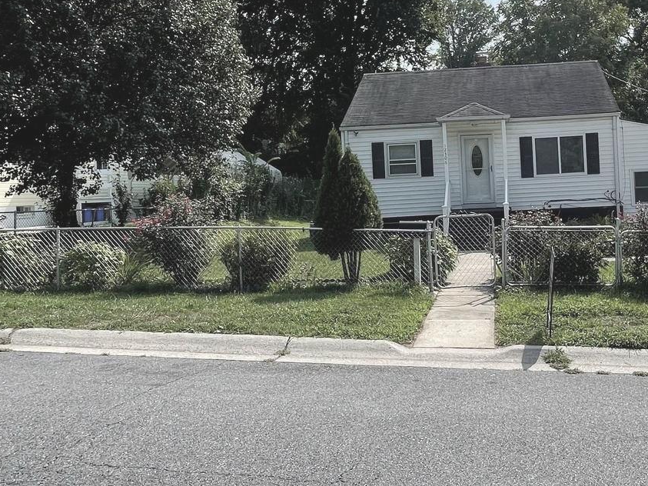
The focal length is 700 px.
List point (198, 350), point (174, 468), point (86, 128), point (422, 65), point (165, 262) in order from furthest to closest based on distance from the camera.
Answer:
point (422, 65) → point (86, 128) → point (165, 262) → point (198, 350) → point (174, 468)

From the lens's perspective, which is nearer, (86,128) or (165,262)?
(165,262)

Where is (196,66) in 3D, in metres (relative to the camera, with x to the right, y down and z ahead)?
(-2.82, -4.20, 17.25)

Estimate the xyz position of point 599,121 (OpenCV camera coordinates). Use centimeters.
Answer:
(841, -373, 1985)

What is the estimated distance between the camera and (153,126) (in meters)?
16.6

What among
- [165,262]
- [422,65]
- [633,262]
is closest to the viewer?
[633,262]

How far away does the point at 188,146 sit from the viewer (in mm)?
17696

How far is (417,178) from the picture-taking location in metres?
21.6

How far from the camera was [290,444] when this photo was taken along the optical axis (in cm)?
500

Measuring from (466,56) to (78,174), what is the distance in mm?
28123

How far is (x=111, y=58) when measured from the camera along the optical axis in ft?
53.8

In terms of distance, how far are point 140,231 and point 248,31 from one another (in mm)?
27672

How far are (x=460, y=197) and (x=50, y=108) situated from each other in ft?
37.1

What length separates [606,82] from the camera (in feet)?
70.0

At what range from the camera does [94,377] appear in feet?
23.9

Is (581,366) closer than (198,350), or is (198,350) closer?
(581,366)

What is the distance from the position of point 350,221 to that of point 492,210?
10.5 meters

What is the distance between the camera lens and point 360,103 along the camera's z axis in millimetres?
23234

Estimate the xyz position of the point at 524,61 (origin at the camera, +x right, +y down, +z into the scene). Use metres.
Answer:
(10.87, -9.88, 35.90)

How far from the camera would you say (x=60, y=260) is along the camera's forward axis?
12465 mm

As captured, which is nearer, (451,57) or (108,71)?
(108,71)

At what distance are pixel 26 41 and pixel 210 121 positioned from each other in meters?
3.96

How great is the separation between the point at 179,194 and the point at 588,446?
18.1 meters
